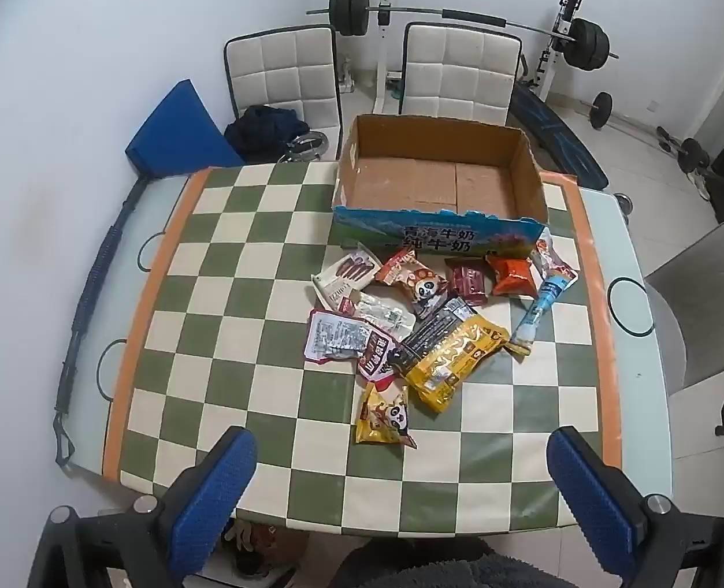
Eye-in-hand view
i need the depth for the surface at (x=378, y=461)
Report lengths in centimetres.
approx. 45.4 cm
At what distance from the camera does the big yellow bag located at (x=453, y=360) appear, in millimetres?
approx. 493 mm
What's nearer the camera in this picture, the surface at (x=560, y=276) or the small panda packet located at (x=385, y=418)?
the small panda packet located at (x=385, y=418)
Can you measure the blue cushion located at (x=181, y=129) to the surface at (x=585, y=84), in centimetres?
approx. 252.6 cm
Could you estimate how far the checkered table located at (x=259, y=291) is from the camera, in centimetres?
approx. 58.8 cm
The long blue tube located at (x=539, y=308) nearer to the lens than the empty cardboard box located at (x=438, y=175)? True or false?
true
